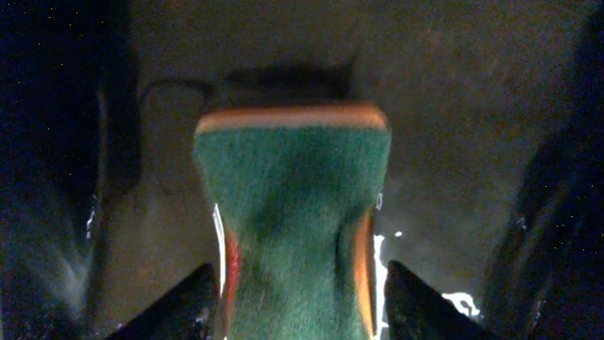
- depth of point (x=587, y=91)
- 10.9 cm
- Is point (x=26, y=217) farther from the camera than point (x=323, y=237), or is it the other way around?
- Point (x=26, y=217)
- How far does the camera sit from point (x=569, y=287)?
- 12.9 cm
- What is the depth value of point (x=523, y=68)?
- 10.8 cm
